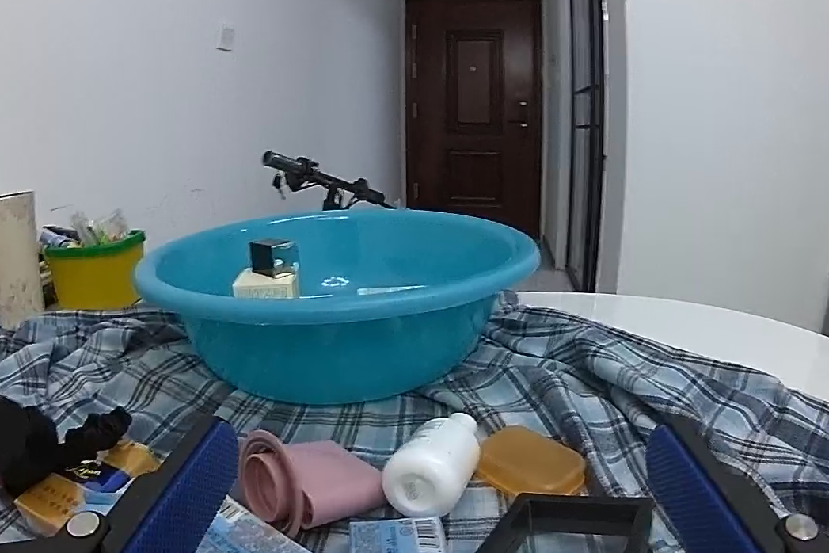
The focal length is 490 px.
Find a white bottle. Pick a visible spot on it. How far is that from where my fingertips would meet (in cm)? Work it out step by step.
Where the fingertips would meet: at (441, 414), depth ≈ 12.9 cm
White bottle: at (430, 464), depth ≈ 21.5 cm
Forward = object depth - fingertip depth = 21.5 - 12.9 = 8.6 cm
Right of the fingertips ≈ -0.5 cm
Down from the fingertips ≈ 4.9 cm
Total distance = sqrt(forward^2 + right^2 + down^2) = sqrt(8.6^2 + (-0.5)^2 + 4.9^2) = 9.9 cm
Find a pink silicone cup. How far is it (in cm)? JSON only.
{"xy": [298, 483], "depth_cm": 20.4}
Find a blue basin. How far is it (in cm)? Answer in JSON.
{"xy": [329, 313], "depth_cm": 26.1}
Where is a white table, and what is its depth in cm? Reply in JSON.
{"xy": [797, 368], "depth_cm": 37.2}
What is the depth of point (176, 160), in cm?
114.1
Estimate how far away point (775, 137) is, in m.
1.367
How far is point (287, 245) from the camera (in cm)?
43.9
